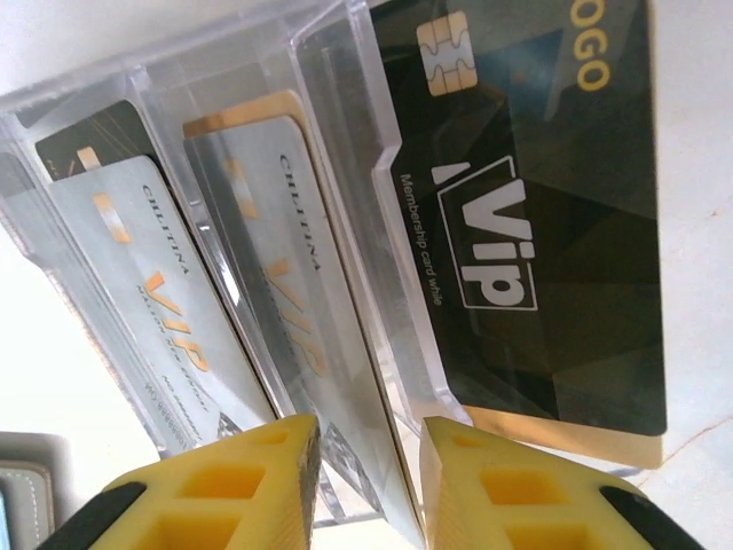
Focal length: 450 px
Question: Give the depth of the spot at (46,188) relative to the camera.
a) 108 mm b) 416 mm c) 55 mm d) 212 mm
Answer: a)

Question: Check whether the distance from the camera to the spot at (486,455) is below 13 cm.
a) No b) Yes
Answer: b)

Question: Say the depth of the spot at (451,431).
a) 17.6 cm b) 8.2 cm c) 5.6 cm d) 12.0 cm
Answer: b)

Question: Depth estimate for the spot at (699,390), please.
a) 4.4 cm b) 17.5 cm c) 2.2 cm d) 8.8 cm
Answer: b)

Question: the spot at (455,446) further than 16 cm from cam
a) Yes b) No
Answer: b)

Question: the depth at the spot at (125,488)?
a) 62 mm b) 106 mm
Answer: a)

